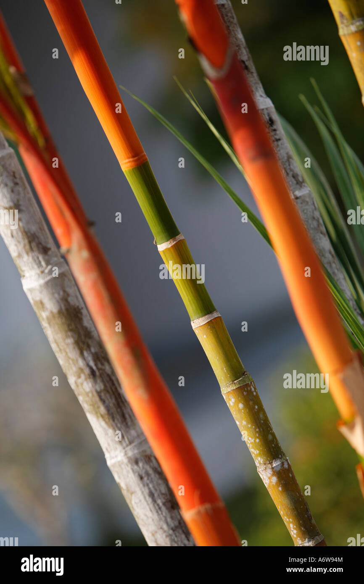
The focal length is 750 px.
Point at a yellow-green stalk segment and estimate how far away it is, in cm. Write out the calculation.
Position in the image: (226, 363)
Endpoints: (135, 167), (311, 544)
Apparent size = √((311 − 135)² + (544 − 167)²) = 416 px
Real size ≈ 44.0 cm
Distance = focal length × real size ÷ apparent size = 750 × 44.0 ÷ 416 = 79.3 cm
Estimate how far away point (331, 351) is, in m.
0.546
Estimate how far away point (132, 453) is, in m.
0.734
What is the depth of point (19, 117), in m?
0.560
